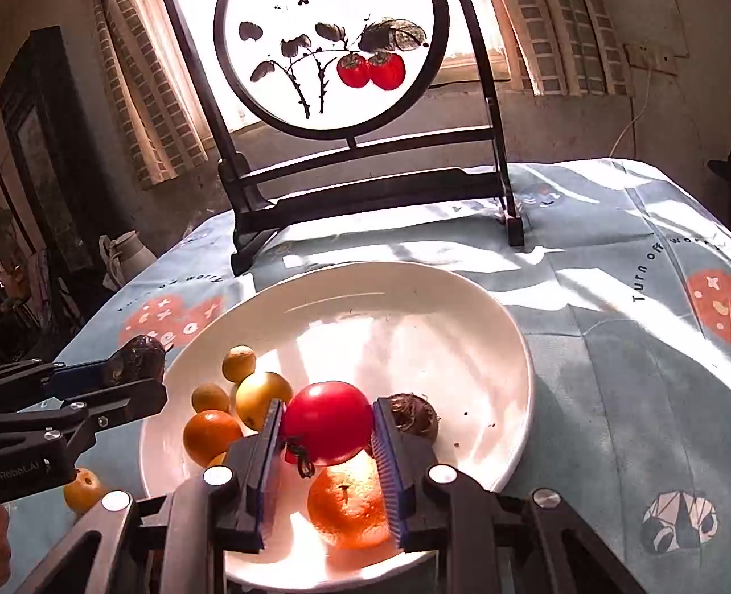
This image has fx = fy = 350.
Prompt: What is the depth value of the spot at column 261, row 90? Round it.
Response: It's about 39 centimetres away.

Prompt: Say the depth of the spot at column 87, row 141. Round it.
Response: Around 110 centimetres.

Prompt: What depth would a depth sensor at the camera report for the spot at column 337, row 394? Round it.
Response: I'd estimate 11 centimetres.

Prompt: what's the gap in depth from the spot at column 584, row 358 to the spot at column 618, row 267
Round it.
Response: It's 6 centimetres farther away.

